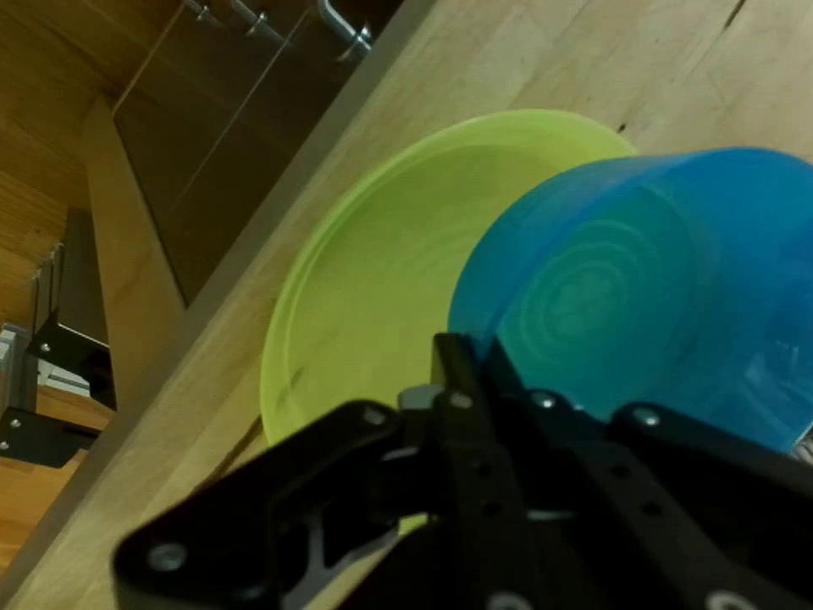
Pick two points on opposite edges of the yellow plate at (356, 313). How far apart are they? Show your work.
Physical size ≈ 14.3 cm
Edge pixels: (262, 423), (545, 110)
Apparent size = √((545 - 262)² + (423 - 110)²) = 422 px
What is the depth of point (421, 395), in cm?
14.0
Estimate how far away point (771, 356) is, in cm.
18.8
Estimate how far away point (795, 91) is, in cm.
28.0
